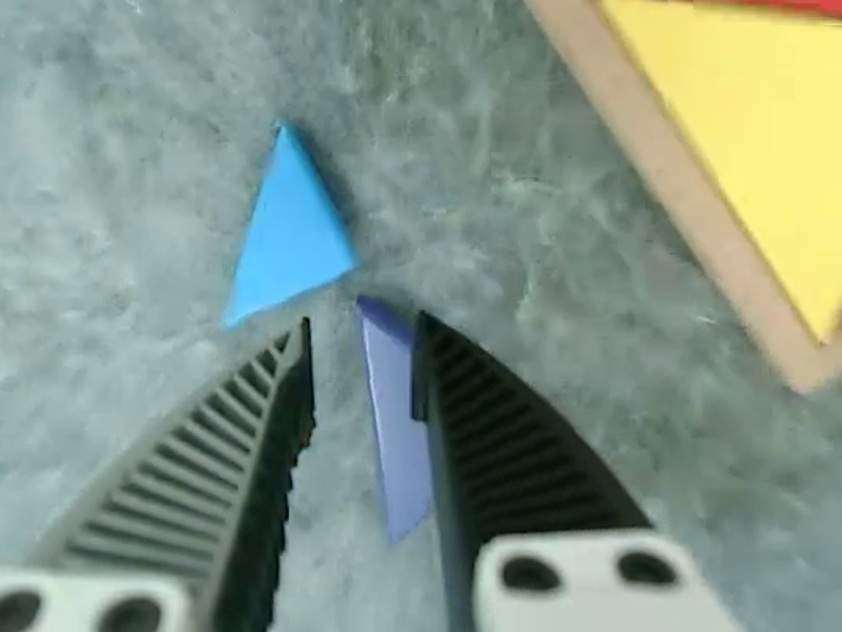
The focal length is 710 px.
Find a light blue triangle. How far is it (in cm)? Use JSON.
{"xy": [291, 229], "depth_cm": 16.1}
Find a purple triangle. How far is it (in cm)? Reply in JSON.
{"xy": [394, 427], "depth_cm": 17.3}
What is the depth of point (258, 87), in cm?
15.7
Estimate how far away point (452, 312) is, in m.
0.173
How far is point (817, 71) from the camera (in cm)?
14.8
